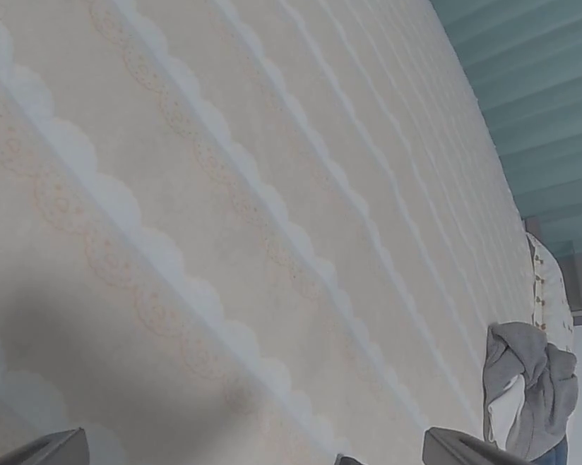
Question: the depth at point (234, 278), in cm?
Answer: 17.5 centimetres

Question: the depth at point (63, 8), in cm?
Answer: 13.4 centimetres

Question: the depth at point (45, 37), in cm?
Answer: 12.5 centimetres

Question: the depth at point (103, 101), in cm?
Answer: 14.2 centimetres

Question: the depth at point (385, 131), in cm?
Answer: 36.5 centimetres

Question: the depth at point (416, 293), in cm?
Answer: 33.8 centimetres

